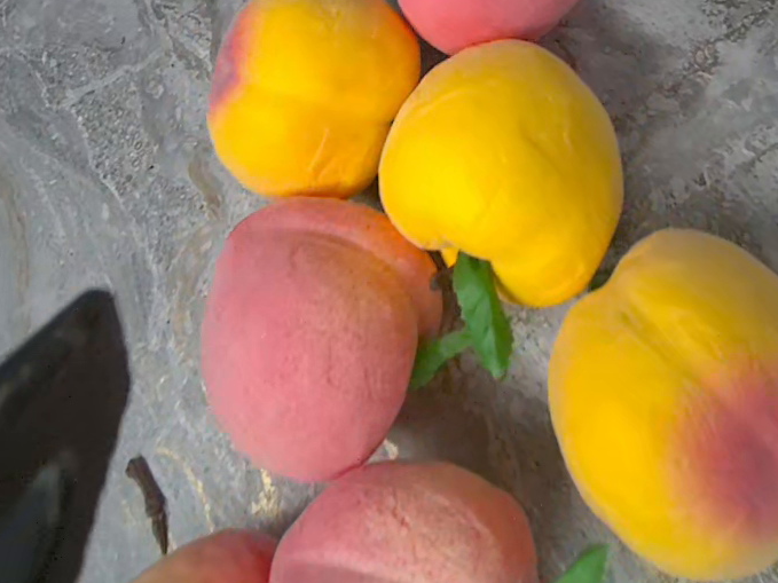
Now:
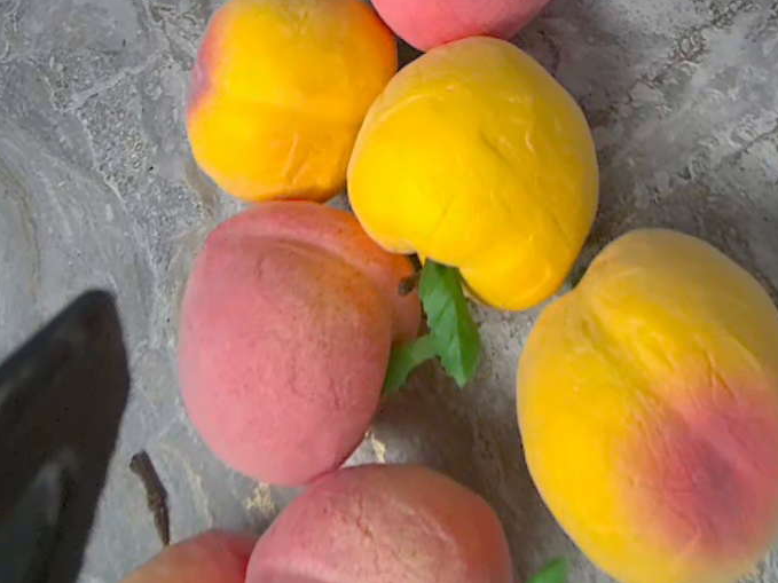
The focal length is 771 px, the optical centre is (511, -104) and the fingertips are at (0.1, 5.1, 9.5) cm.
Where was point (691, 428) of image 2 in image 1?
[734, 413]
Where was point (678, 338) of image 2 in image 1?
[721, 328]
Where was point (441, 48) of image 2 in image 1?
[473, 49]
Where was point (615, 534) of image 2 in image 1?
[661, 517]
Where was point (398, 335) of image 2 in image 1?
[423, 330]
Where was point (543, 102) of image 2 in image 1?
[578, 102]
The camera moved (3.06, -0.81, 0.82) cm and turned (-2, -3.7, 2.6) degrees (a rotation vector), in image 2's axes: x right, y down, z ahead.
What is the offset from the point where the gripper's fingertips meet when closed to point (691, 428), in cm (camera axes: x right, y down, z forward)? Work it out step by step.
Same point in image 1: (734, 413)
Lens distortion: small
With the camera's turn undone = (734, 413) rotated by (2, 3.7, -2.6) degrees = (806, 374)
Shift in x = 806 − 691 = 115 px
Pixels from centre = 806 − 511 = 295 px
Depth = (focal length × move right − pixels from centre × move ahead) / shift = (771 × 3.06 − 295 × 0.82) / 115 = (2359.26 − 241.9) / 115 = 2117.36 / 115 = 18.4 cm
Right of the camera ≈ 4.3 cm
Down from the camera ≈ 11.9 cm
From the fingertips = (right, down, depth) − fingertips = (4.3, 11.9, 18.4) − (0.1, 5.1, 9.5) = (4.2, 6.8, 8.9) cm
Is that point where the fingertips would close? no
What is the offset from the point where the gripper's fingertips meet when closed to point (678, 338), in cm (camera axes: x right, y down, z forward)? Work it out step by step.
Same point in image 1: (721, 328)
Lens distortion: small
With the camera's turn undone = (721, 328) rotated by (2, 3.7, -2.6) degrees = (790, 291)
Shift in x = 790 − 678 = 112 px
Pixels from centre = 790 − 511 = 279 px
Depth = (focal length × move right − pixels from centre × move ahead) / shift = (771 × 3.06 − 279 × 0.82) / 112 = (2359.26 − 228.78) / 112 = 2130.48 / 112 = 19.0 cm
Right of the camera ≈ 4.1 cm
Down from the camera ≈ 10.2 cm
From the fingertips = (right, down, depth) − fingertips = (4.1, 10.2, 19.0) − (0.1, 5.1, 9.5) = (4.0, 5.1, 9.5) cm
Is that point where the fingertips would close? no
